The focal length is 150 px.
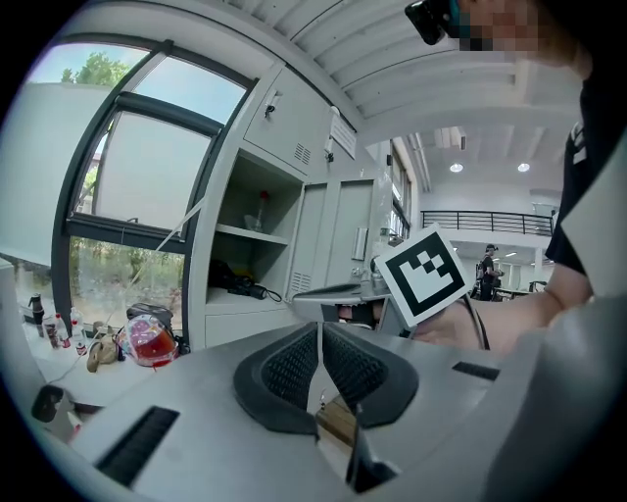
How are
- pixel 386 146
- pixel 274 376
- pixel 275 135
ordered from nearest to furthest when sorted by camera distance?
pixel 274 376
pixel 275 135
pixel 386 146

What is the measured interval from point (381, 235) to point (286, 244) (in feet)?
2.503

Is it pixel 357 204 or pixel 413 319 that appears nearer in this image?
pixel 413 319

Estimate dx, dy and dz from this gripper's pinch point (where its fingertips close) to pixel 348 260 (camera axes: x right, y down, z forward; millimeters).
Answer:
(84, -24, 291)

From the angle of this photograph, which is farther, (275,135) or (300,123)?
(300,123)

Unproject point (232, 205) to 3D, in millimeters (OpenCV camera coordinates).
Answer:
(-396, -214, 645)

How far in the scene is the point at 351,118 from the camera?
1.343 m

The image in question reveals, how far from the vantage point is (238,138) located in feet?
1.047

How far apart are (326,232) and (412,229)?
6107mm

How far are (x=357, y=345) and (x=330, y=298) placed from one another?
0.234 feet

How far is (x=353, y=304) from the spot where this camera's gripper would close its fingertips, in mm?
36

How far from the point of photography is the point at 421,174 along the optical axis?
15.607 feet

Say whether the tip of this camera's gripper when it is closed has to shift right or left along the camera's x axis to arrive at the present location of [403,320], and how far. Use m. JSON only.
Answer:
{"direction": "right", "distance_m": 0.063}

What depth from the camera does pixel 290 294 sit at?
482 millimetres

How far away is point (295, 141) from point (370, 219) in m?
0.376

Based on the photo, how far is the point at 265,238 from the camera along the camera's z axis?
0.467 metres

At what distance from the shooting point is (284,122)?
0.407 meters

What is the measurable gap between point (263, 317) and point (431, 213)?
24.035 ft

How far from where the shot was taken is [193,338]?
28.4 cm

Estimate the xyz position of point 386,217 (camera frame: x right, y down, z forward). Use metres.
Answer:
(0.547, -0.249, 1.051)

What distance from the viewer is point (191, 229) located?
2.428ft

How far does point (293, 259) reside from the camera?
492 mm

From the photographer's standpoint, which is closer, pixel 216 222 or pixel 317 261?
pixel 216 222

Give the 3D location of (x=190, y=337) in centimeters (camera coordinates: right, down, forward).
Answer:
(-35.6, 25.3, 31.2)

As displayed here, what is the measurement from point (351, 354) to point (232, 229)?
0.422 m

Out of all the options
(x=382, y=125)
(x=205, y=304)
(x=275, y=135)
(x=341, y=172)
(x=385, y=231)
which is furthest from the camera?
(x=382, y=125)

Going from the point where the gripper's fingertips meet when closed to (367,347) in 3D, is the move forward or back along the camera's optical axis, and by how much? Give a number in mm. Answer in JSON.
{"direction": "back", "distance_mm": 41}
